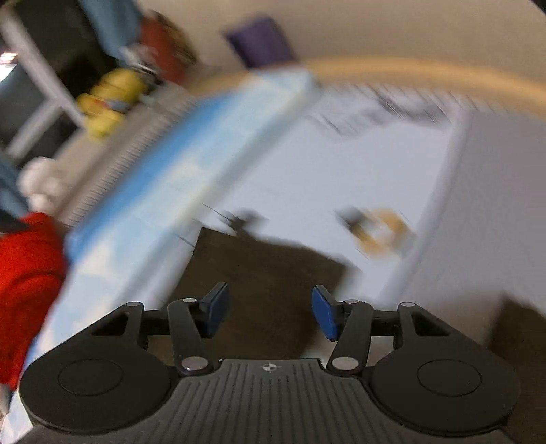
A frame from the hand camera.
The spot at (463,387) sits 3.8 cm from the camera.
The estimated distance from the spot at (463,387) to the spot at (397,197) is 25.9 cm.
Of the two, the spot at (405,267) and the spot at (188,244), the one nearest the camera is the spot at (405,267).
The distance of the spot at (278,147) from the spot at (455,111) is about 31.9 cm.
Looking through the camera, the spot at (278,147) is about 44.2 cm away.
